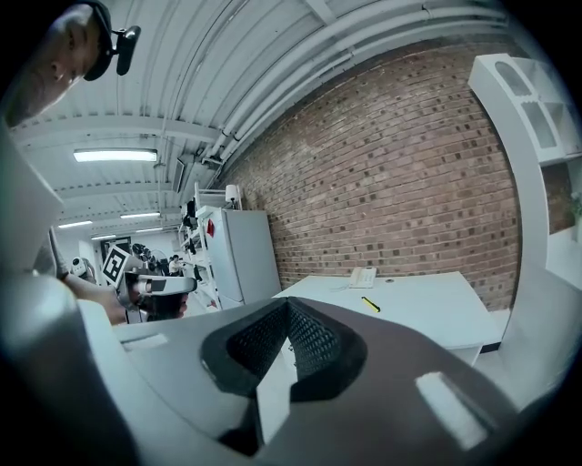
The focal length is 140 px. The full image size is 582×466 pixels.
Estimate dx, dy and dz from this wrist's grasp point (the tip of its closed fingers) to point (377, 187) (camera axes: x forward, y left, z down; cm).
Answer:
(74.9, -60.7, -36.6)

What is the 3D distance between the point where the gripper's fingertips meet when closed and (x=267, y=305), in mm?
15

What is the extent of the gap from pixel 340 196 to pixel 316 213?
0.266 meters

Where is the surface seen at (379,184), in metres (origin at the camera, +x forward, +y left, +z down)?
(0.844, -0.610, -0.337)

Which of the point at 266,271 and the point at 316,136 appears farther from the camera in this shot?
the point at 266,271

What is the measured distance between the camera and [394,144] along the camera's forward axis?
28.55 inches

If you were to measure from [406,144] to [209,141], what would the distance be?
2234mm

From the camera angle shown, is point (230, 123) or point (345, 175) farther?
point (230, 123)

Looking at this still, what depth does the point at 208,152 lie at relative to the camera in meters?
1.655

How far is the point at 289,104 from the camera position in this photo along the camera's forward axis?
3.933ft

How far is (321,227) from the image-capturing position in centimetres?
118.8

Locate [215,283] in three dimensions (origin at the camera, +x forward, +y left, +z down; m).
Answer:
(1.372, 0.855, 0.571)

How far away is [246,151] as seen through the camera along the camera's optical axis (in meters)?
1.766

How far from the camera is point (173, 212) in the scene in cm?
354.3

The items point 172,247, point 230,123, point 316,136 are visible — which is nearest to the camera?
point 316,136

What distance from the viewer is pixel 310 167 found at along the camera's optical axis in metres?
1.174

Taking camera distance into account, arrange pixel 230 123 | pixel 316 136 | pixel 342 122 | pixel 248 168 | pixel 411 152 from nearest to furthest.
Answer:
pixel 411 152 < pixel 342 122 < pixel 316 136 < pixel 230 123 < pixel 248 168

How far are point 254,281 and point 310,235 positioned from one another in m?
0.689

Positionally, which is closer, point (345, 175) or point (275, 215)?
point (345, 175)

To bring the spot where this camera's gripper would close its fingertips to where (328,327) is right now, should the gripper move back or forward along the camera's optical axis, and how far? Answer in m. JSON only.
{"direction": "back", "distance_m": 0.040}

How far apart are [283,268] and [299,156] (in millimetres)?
1218

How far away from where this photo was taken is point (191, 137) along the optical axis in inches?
54.35

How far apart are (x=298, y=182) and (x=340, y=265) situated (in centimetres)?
85.0

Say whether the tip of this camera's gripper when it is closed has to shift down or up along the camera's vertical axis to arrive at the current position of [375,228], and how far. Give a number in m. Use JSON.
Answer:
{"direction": "up", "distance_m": 0.078}

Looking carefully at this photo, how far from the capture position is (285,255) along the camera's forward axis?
1502 millimetres

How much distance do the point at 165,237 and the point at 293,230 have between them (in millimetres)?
4965

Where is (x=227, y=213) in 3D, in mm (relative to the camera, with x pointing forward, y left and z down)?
(1156, 578, -169)
